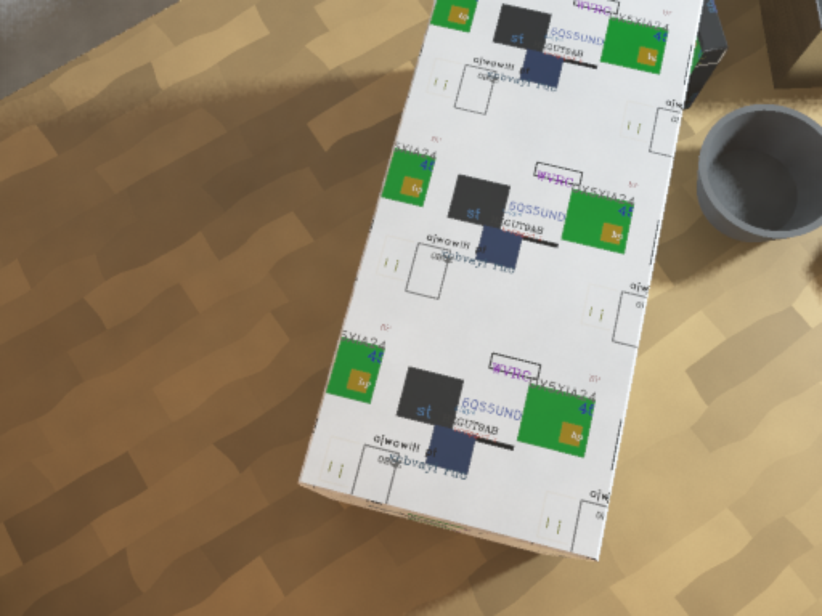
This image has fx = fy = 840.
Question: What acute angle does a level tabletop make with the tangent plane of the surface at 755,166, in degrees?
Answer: About 0°.

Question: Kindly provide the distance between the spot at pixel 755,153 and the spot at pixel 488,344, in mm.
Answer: About 210 mm.

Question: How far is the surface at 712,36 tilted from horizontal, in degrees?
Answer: About 0°.

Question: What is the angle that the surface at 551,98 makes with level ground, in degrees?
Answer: About 0°.

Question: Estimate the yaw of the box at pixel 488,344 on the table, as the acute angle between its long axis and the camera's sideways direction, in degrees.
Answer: About 76°.

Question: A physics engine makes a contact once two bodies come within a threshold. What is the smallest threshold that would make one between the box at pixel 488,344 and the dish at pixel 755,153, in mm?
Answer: About 28 mm.

